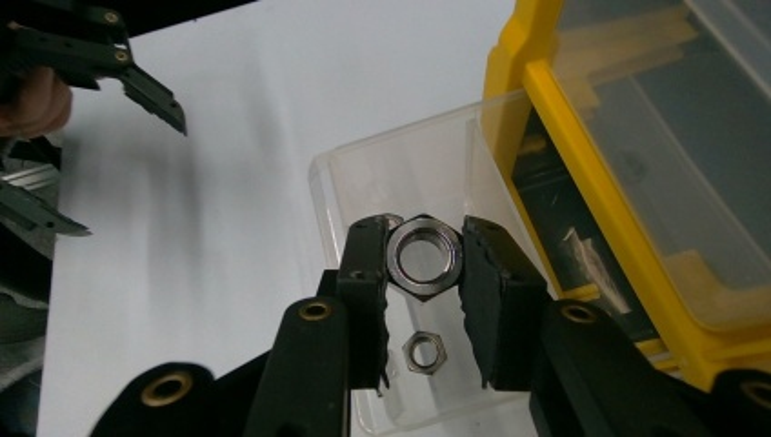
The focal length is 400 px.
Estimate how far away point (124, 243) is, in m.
0.296
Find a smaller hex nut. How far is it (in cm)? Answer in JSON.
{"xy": [420, 337], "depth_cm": 20.3}
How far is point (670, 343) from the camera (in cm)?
12.3
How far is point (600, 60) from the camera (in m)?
0.152
